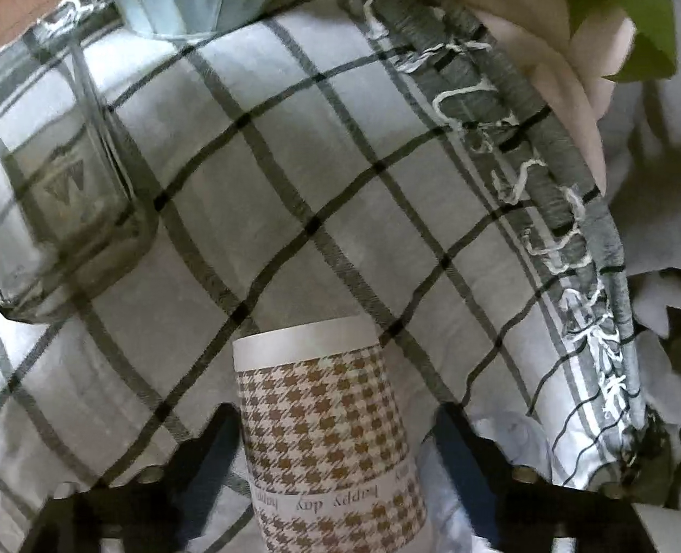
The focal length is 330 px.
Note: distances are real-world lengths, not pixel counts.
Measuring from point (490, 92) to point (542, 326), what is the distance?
15.5 centimetres

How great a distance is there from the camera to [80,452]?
95 millimetres

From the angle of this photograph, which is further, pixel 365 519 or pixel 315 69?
pixel 315 69

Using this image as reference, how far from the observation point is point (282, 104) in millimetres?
148

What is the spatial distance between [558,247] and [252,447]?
210 millimetres

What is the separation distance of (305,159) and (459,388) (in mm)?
142

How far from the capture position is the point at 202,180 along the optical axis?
0.131m

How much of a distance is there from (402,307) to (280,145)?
97mm

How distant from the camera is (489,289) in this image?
18.2 centimetres

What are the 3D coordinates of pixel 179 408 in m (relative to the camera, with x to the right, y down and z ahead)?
(-0.066, 0.052, 0.117)

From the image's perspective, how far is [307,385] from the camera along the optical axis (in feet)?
0.295

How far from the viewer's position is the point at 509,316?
185mm

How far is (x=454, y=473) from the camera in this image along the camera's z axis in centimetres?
8.7

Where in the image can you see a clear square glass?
(45, 219)

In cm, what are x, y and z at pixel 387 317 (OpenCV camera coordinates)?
(2.2, 1.9, 15.5)

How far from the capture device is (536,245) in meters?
0.195

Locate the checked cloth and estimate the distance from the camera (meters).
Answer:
(311, 175), 0.149 meters

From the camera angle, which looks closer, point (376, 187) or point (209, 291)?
point (209, 291)

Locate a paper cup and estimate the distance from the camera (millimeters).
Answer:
(332, 463), 83 millimeters

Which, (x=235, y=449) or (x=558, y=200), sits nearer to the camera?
(x=235, y=449)
